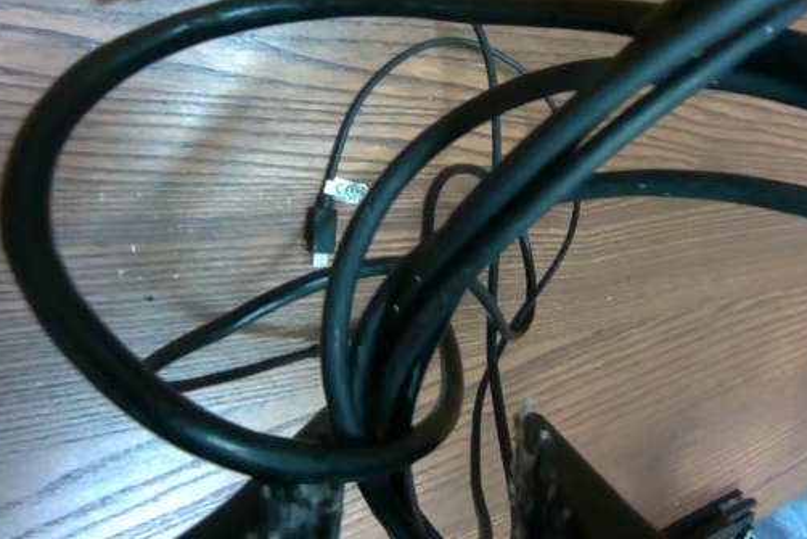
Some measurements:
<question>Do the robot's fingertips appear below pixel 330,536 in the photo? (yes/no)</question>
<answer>No</answer>
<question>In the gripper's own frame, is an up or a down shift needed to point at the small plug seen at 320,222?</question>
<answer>Down</answer>
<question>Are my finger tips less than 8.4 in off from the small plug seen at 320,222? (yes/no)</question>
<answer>Yes</answer>
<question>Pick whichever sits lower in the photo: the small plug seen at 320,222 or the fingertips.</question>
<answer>The fingertips</answer>
